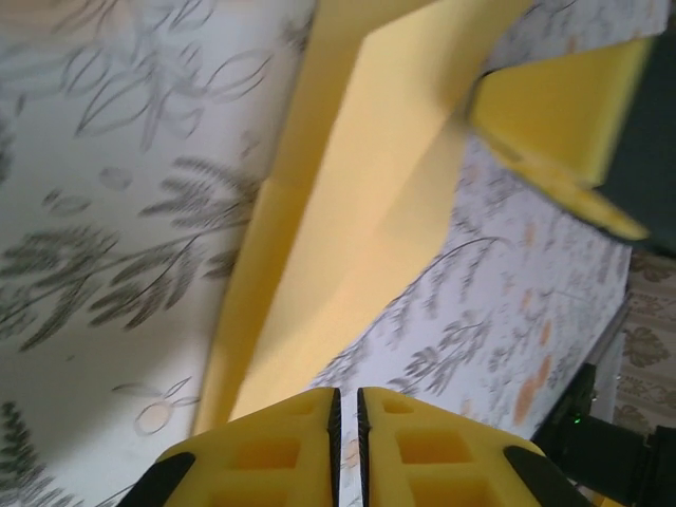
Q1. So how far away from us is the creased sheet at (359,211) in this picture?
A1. The camera sees the creased sheet at (359,211) at a depth of 0.138 metres.

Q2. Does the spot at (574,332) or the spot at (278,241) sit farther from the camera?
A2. Between the spot at (574,332) and the spot at (278,241), the more distant from the lens is the spot at (574,332).

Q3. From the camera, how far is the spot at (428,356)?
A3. From the viewpoint of this photo, the spot at (428,356) is 0.194 metres away.

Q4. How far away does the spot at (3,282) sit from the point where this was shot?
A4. The spot at (3,282) has a depth from the camera of 0.075 metres.

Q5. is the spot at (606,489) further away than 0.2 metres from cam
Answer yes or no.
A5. Yes.

